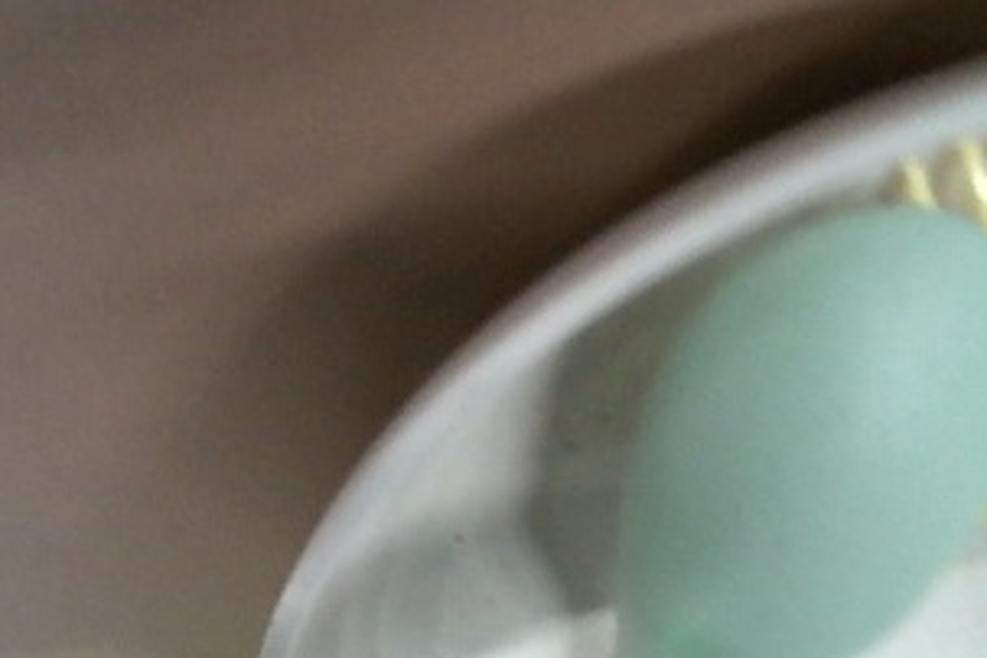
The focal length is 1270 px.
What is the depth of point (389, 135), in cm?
12.9
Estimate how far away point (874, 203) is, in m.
0.120
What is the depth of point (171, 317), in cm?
14.6
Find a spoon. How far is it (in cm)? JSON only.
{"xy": [835, 412], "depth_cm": 12.6}
